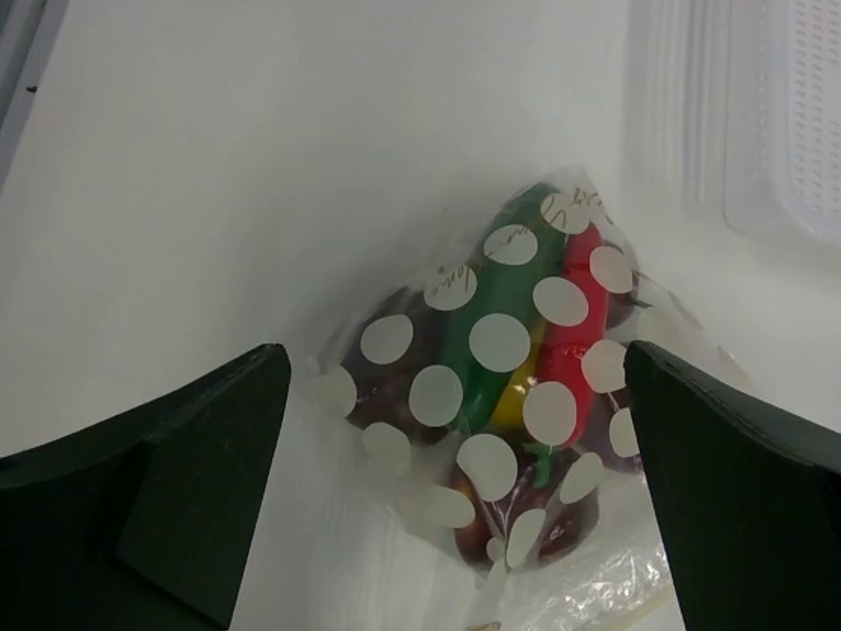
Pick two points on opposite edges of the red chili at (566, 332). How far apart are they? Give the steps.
Physical size ≈ 2.9 cm
Opposite edges: (547, 330), (601, 338)
Size in the image = √((601 − 547)² + (338 − 330)²) = 55 px
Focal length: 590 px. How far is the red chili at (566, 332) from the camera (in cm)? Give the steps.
Depth = focal length × physical size / size in the image = 590 × 2.9 / 55 = 31.1 cm
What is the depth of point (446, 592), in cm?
35.4
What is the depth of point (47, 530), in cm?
6.4
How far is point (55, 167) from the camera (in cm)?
36.0
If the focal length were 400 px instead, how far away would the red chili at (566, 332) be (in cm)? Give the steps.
Depth = focal length × physical size / size in the image = 400 × 2.9 / 55 = 21.1 cm
